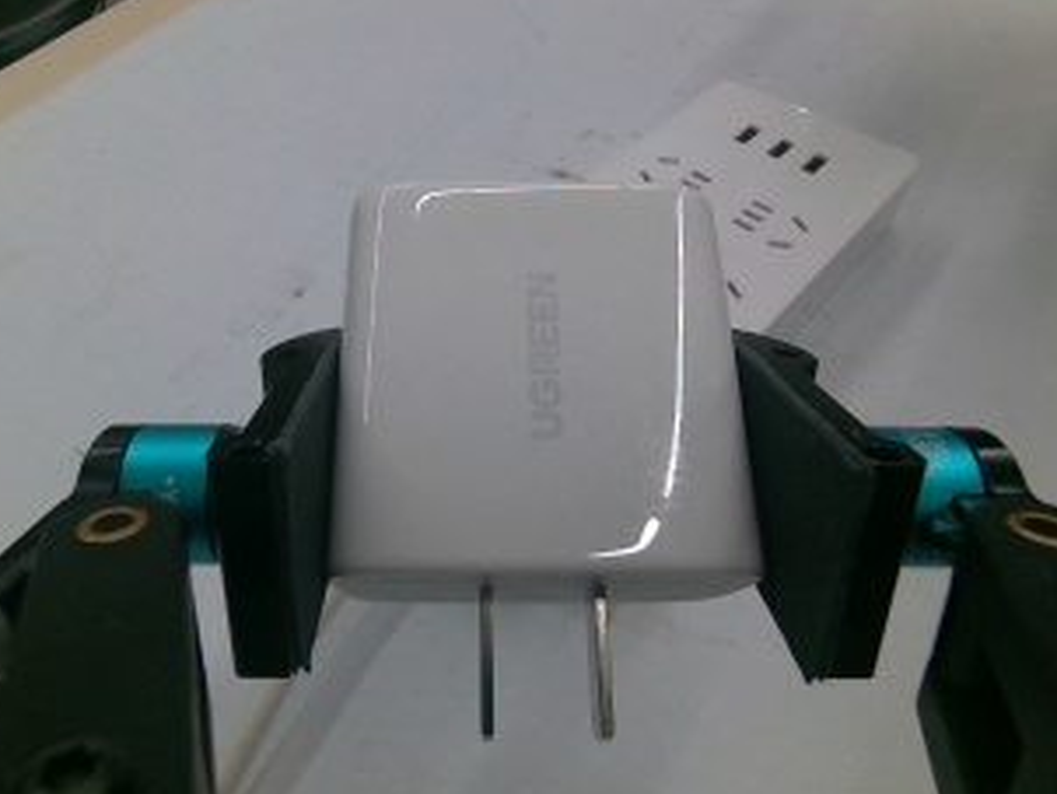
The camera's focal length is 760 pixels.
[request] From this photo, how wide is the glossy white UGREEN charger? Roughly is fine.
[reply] 48 mm
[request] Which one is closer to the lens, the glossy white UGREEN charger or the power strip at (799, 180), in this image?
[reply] The glossy white UGREEN charger
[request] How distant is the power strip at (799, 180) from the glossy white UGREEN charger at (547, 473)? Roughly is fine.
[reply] 232 mm
